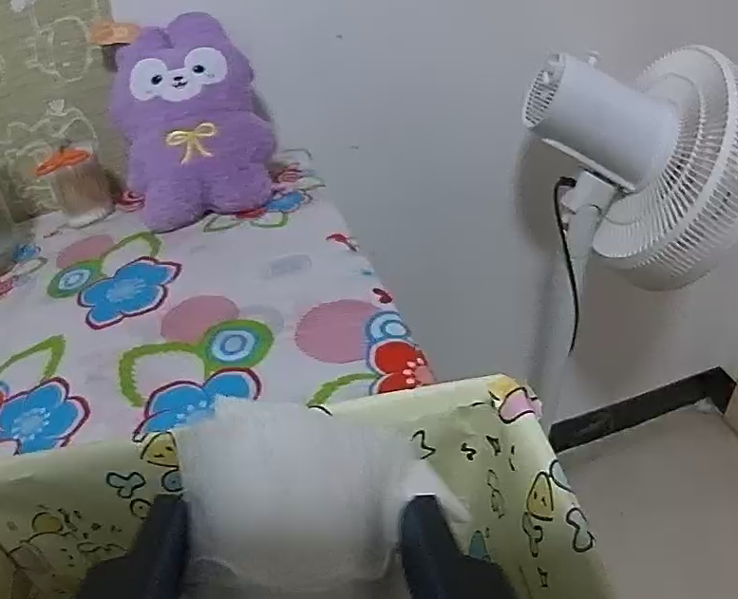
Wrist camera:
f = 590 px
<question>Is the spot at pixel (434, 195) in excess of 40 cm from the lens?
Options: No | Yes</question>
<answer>Yes</answer>
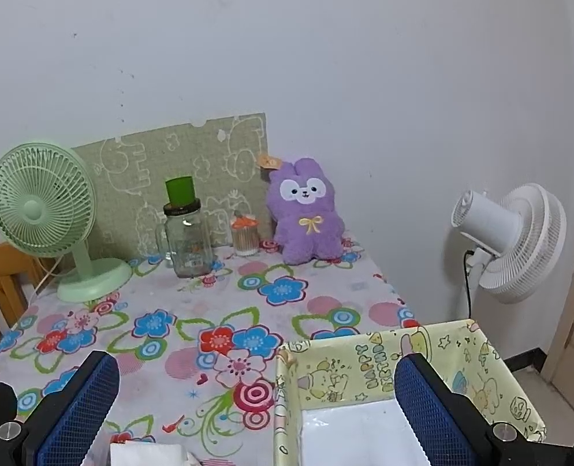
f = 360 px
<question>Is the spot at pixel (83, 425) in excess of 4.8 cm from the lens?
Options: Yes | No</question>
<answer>Yes</answer>
